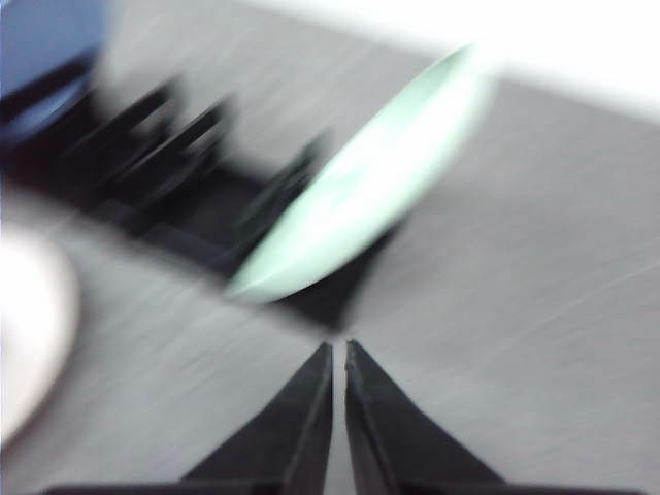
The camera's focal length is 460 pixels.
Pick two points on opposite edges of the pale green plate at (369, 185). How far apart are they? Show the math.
Real span ≈ 17.5 cm
Edges: (253, 301), (485, 69)
Span in pixels = √((485 − 253)² + (301 − 69)²) = 328 px
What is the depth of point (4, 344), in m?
0.300
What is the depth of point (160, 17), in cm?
62.7
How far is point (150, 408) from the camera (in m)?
0.283
